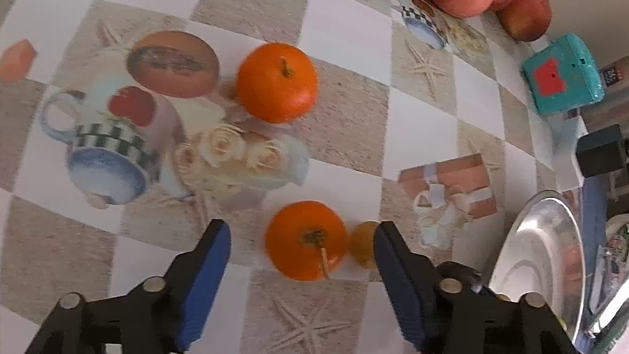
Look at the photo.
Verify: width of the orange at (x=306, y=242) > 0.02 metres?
yes

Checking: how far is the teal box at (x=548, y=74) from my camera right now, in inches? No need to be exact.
10 inches

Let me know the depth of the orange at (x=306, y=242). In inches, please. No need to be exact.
5 inches

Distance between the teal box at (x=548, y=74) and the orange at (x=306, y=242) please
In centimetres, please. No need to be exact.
34 centimetres

